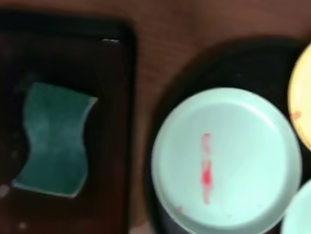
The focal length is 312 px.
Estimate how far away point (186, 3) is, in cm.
40.5
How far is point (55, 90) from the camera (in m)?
0.33
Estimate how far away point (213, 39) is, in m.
0.41
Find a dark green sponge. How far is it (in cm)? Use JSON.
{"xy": [54, 139], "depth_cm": 33.5}
